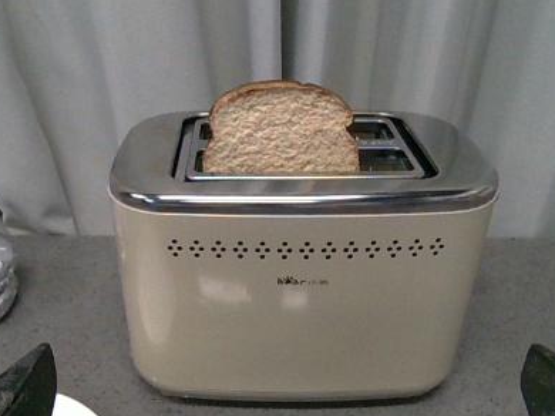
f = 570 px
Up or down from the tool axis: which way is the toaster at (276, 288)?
Move the gripper down.
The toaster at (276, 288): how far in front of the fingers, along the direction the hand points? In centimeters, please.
The toaster at (276, 288) is 21.6 cm ahead.
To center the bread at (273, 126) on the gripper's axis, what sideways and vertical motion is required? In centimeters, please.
It's 1.9 cm to the right and 5.5 cm down in the gripper's frame.
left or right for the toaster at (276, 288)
Right, judging by the image.
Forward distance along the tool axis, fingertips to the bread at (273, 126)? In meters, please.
0.277 m from the fingertips.
